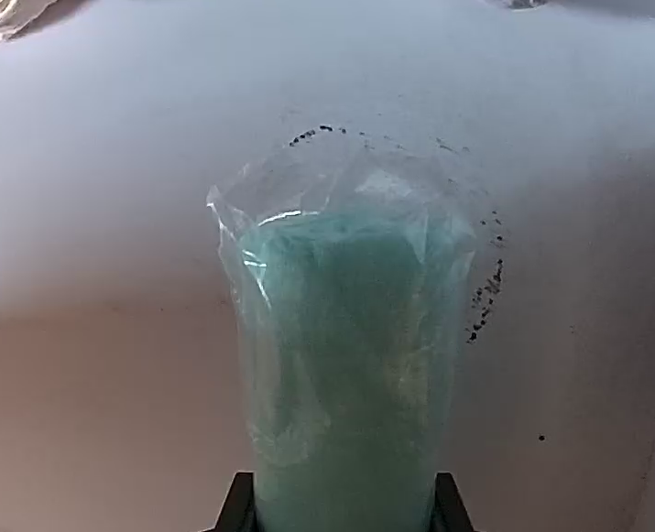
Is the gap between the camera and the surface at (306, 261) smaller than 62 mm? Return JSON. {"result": false}
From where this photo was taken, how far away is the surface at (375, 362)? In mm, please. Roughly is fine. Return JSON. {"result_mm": 91}
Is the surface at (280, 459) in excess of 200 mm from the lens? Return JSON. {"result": false}
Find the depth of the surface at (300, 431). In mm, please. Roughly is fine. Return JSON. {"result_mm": 93}
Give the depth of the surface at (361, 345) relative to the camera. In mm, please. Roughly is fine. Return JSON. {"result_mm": 90}
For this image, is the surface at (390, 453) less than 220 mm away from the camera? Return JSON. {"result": true}
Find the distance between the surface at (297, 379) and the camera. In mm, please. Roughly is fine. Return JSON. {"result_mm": 91}
